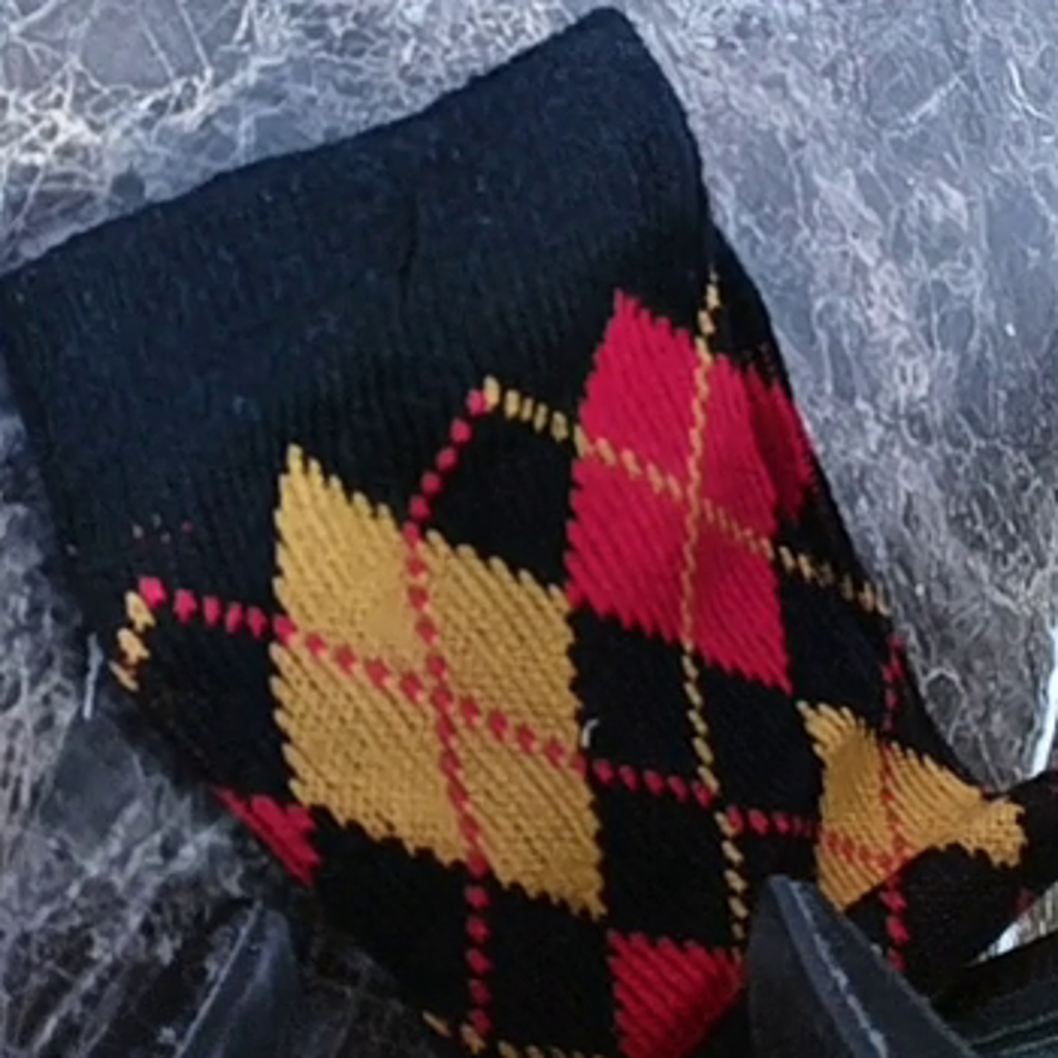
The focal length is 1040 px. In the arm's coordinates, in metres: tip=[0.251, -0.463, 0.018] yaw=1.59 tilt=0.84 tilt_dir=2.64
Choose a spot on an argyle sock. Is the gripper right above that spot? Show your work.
Argyle sock: pixel (454, 542)
Spot straight below the gripper: (458, 919)
Gap right in the image ≈ 0.001 m
Gap up in the image ≈ 0.043 m
Image right, in the arm's axes = (cos(yaw), sin(yaw)) = (cos(1.59), sin(1.59)) = (-0.019, 1.000)
Image up, in the arm's axes = (-sin(yaw), cos(yaw)) = (-1.000, -0.019)
Move = gap right × image right + gap up × image up = 0.001 × (-0.019, 1.000) + 0.043 × (-1.000, -0.019) = (-0.043, 0.000) m
Target = tip + move = (0.251, -0.463) + (-0.043, 0.000) = (0.208, -0.463) m
Length of the move = √((-0.043)² + 0.000²) = 0.043 m
Lined up (within 0.02 m)? 0.043 ≥ 0.02, so no
